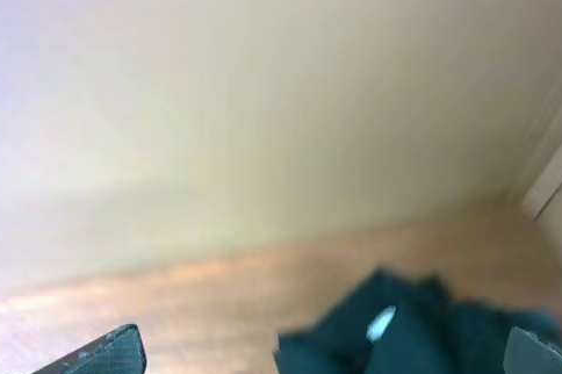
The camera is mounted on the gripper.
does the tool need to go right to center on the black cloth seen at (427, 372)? yes
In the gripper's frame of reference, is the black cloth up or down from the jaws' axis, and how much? Shift 6.2 inches down to line up.
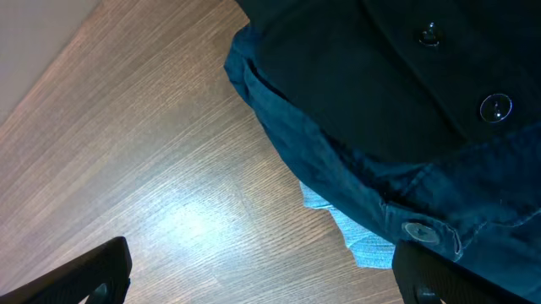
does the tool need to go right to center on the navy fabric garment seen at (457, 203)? yes
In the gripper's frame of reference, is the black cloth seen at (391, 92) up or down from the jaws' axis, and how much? Shift 1.7 inches up to line up.
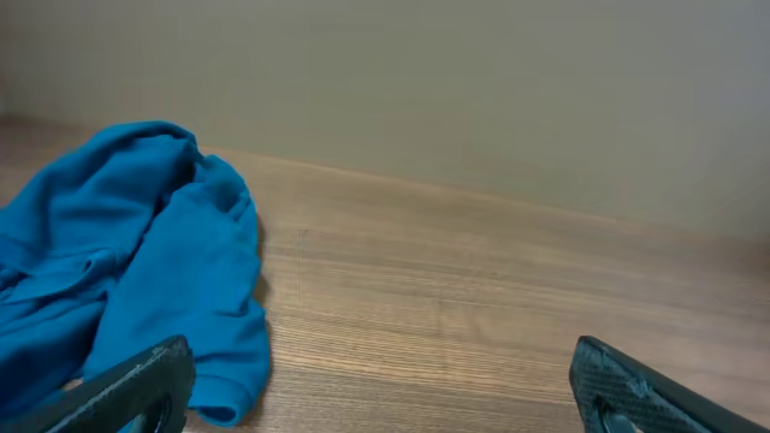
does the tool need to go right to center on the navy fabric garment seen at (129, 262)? no
